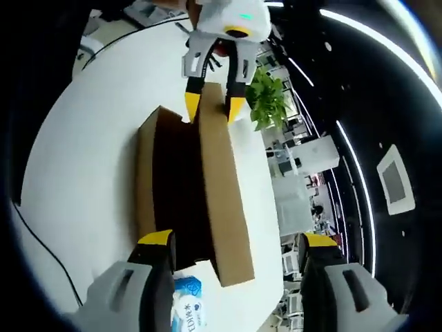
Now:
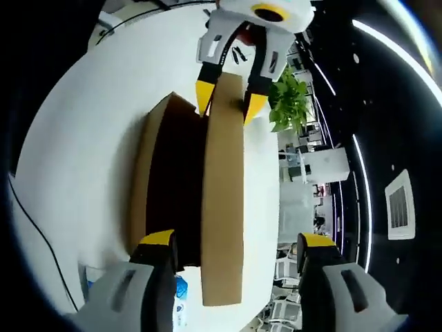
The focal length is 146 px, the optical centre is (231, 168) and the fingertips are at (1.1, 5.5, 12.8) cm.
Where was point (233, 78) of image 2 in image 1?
[214, 86]
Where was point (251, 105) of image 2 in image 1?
[232, 108]
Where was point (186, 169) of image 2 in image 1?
[183, 173]
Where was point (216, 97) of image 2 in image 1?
[202, 105]
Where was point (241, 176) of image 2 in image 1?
[235, 177]
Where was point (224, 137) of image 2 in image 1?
[215, 141]
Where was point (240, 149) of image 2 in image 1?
[230, 150]
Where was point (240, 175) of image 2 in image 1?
[234, 175]
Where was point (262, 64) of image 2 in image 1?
[236, 71]
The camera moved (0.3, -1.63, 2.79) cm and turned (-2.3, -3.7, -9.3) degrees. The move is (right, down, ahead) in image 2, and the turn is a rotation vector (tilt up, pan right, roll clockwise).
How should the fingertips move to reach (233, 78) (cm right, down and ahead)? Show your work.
In image 1: (214, 86)
Lens distortion: too large to triangulate
Depth ≈ 19.2 cm
Right of the camera ≈ 0.4 cm
Down from the camera ≈ -13.7 cm
Offset = (right, down, depth) − fingertips = (0.4, -13.7, 19.2) − (1.1, 5.5, 12.8) = (-0.7, -19.2, 6.4) cm
Would closing now pinch that exact spot? no
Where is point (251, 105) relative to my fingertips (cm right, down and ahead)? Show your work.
In image 1: (232, 108)
Lens distortion: small
With the camera's turn undone = (232, 108) rotated by (2.3, 3.7, 9.3) degrees = (252, 103)
Shift in y = 103 − 105 = -2 px, too small to triangulate
Depth ≈ 16.8 cm
Right of the camera ≈ 2.6 cm
Down from the camera ≈ -7.8 cm
Offset = (right, down, depth) − fingertips = (2.6, -7.8, 16.8) − (1.1, 5.5, 12.8) = (1.5, -13.3, 4.0) cm
Would closing now pinch that exact spot? no
